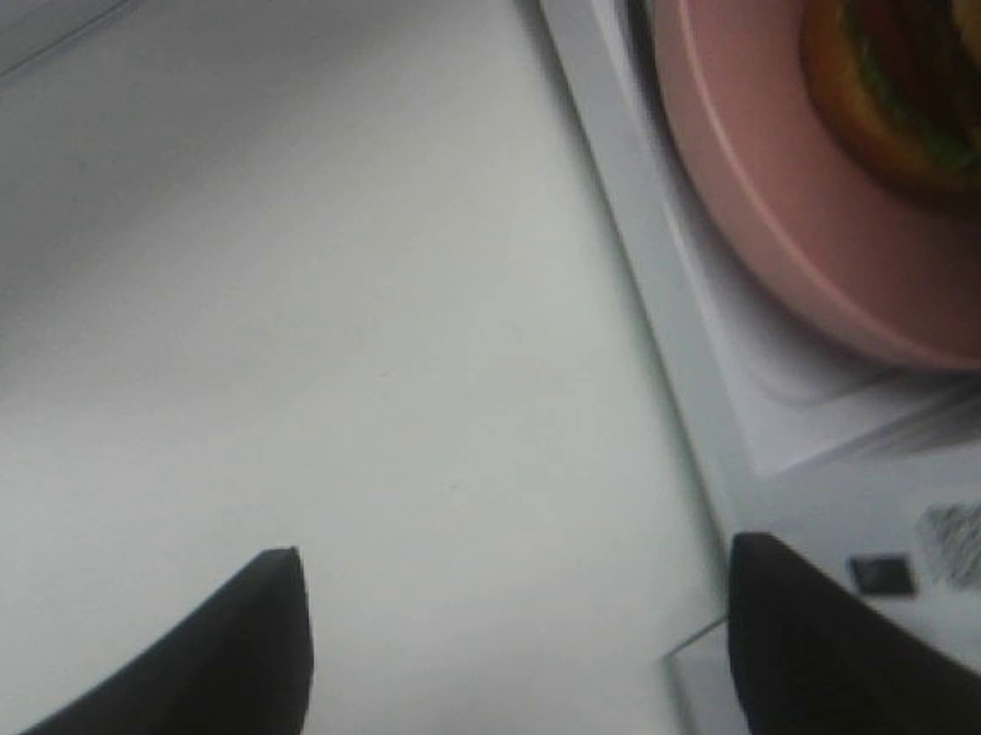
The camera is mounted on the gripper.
How far do the arm's fingertips sit from the burger at <937, 86>? (in centimeters)
Answer:
Roughly 25.3 centimeters
